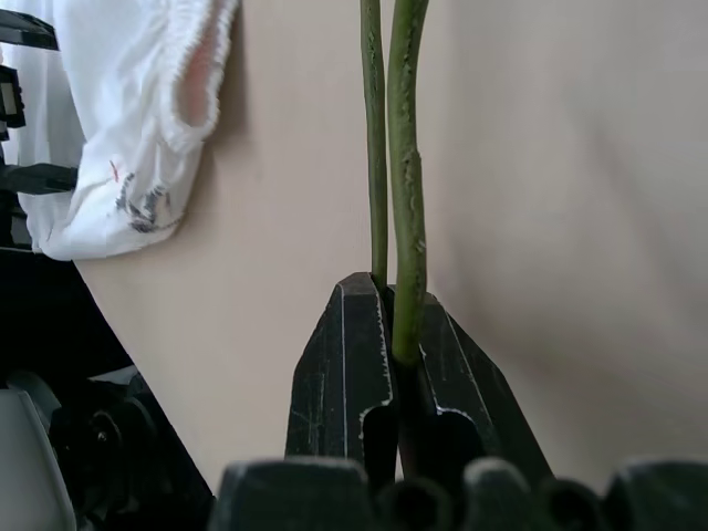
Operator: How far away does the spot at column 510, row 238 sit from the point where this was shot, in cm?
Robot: 10.9cm
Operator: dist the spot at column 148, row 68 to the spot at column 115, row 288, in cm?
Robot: 13.9cm
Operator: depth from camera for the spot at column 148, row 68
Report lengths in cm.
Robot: 18.1cm
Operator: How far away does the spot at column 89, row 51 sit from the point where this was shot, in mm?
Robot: 205mm
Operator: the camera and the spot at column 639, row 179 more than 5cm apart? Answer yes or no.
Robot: yes
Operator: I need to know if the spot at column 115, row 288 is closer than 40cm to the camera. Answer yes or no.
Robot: yes
